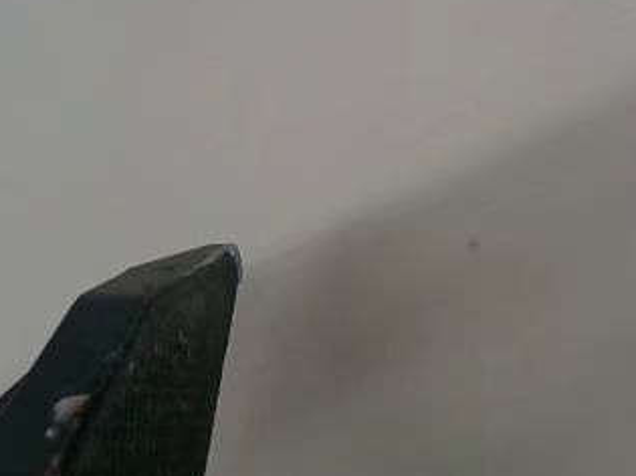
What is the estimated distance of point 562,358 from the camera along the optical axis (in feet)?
0.378

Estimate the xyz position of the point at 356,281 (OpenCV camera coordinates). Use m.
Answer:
(0.006, 0.007, 0.128)

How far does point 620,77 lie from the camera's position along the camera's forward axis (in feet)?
0.406

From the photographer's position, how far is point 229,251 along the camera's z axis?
0.345 ft

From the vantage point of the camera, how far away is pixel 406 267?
0.126 meters

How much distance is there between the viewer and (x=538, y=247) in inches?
4.78

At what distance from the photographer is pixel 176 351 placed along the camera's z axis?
0.272 ft

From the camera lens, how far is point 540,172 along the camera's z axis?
0.403ft

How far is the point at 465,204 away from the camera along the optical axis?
0.125 meters

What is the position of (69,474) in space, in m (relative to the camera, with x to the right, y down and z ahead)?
(-0.018, 0.018, 0.064)

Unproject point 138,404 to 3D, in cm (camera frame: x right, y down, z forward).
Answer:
(-1.5, 1.4, 7.4)

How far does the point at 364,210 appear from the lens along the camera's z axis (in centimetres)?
13.0
